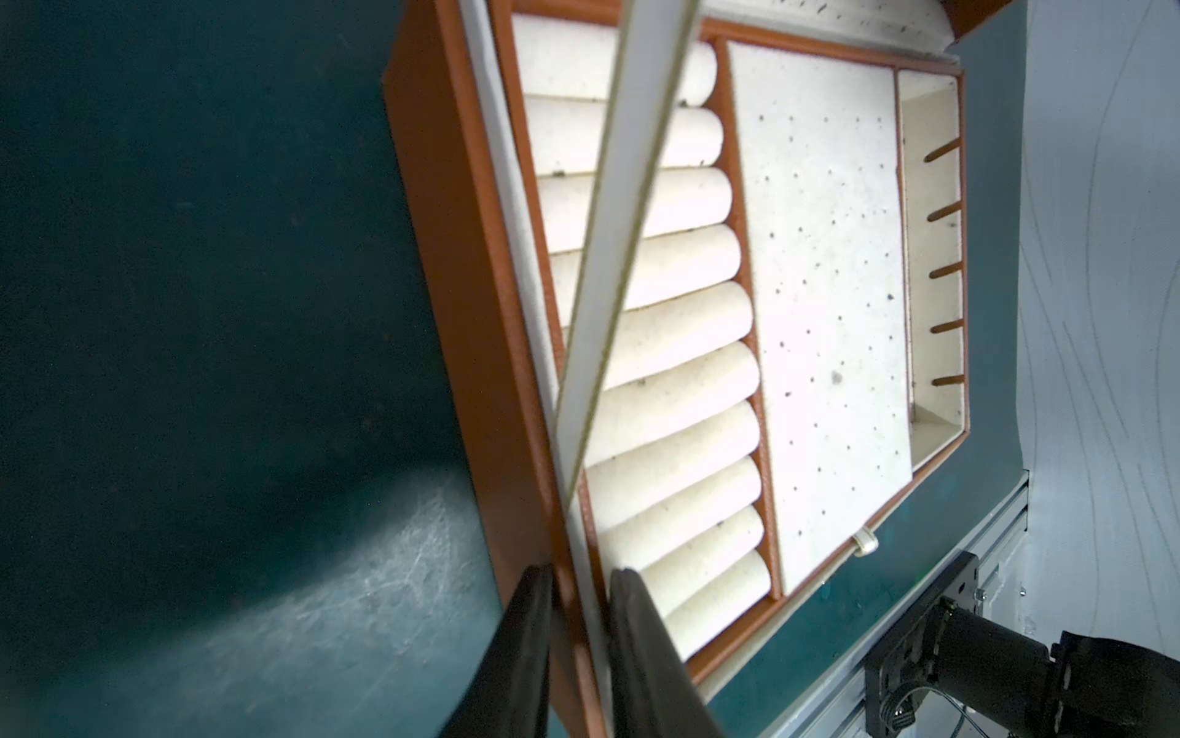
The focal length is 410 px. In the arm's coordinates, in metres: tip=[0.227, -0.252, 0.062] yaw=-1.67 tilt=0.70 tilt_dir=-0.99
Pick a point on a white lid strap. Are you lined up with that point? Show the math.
White lid strap: pixel (613, 224)
Going straight down, the gripper lands at: (585, 592)
Offset right in the picture ~ -0.013 m, ignoring height (the point only appears right of the landing spot because of the viewpoint)
Offset up in the picture ~ 0.071 m
Picture right, in the arm's axes = (cos(yaw), sin(yaw)) = (cos(-1.67), sin(-1.67)) = (-0.099, -0.995)
Picture up, in the arm's axes = (-sin(yaw), cos(yaw)) = (0.995, -0.099)
Move = offset right * picture right + offset up * picture up = -0.013 * (-0.099, -0.995) + 0.071 * (0.995, -0.099) = (0.072, 0.006) m
Target = tip + move = (0.227, -0.252) + (0.072, 0.006) = (0.299, -0.246) m
Distance to move = sqrt(0.072**2 + 0.006**2) = 0.072 m
Lined up (within 0.02 m)? 0.072 >= 0.02, so no
